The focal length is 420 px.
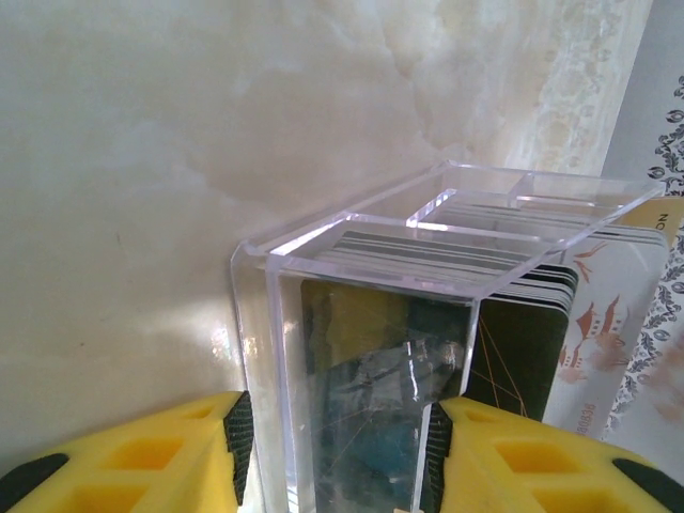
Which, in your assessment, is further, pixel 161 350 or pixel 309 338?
pixel 309 338

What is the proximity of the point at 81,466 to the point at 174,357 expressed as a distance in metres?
0.03

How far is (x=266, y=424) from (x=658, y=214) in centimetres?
13.1

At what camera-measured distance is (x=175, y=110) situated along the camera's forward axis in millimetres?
69

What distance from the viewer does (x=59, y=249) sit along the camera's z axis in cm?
6.1

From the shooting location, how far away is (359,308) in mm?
91

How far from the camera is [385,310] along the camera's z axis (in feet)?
0.29

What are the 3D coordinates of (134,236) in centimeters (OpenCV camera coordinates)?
(-3.3, -0.4, 7.0)

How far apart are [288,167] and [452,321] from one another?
47 millimetres

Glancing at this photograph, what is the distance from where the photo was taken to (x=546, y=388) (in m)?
0.08

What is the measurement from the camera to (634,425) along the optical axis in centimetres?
50.7

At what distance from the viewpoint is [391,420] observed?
0.10m

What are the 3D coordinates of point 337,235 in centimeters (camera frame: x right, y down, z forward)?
(0.1, -0.6, 10.4)

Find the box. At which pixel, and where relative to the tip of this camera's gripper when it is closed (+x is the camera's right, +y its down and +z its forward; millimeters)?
(353,406), offset (4, 1, 6)

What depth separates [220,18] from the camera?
7.1 cm

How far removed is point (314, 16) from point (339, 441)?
9.8 cm

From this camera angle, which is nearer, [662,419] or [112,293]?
[112,293]
